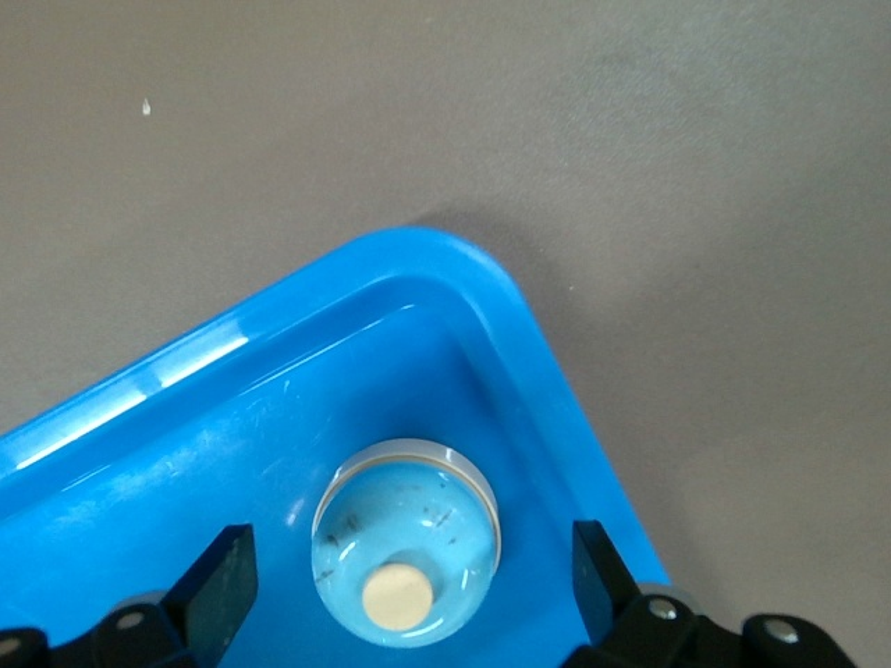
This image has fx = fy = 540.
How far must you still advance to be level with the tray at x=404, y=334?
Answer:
Approximately 2.7 centimeters.
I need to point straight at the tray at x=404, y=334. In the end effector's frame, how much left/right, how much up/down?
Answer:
Left 0.4 centimeters / up 5.8 centimeters.
